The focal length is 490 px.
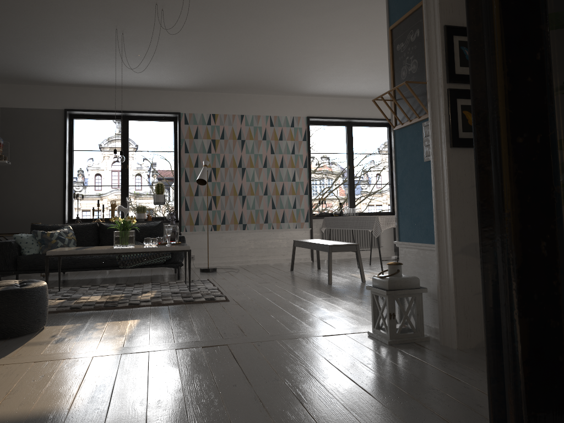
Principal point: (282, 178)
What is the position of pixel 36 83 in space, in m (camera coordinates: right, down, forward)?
(-3.87, -1.49, 7.69)

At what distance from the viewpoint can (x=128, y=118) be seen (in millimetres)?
8295

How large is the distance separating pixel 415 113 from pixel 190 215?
5.67 m

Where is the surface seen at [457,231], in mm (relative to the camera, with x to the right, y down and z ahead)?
(1037, 316, 2881)

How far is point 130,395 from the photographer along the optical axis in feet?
7.25

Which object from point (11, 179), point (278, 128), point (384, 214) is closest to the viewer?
point (11, 179)

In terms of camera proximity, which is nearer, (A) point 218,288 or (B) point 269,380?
(B) point 269,380

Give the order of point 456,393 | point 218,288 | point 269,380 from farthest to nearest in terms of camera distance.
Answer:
point 218,288, point 269,380, point 456,393

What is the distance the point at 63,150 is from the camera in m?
7.81

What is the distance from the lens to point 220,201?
8.38m

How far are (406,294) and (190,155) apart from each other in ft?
19.3

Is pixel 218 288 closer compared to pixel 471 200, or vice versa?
pixel 471 200

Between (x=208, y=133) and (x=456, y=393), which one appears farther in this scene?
(x=208, y=133)

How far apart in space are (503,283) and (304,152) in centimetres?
837

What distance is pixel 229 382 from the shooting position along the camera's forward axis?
2.35 metres

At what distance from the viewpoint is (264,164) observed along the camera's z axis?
28.3 feet

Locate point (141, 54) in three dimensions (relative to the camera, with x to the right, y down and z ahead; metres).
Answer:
(-1.87, -1.64, 6.49)

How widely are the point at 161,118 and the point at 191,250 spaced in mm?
2338

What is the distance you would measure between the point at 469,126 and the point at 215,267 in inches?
209

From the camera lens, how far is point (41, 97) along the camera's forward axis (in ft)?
25.6

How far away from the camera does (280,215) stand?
863 cm

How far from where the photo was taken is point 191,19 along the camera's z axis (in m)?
5.38

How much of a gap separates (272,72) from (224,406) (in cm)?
595
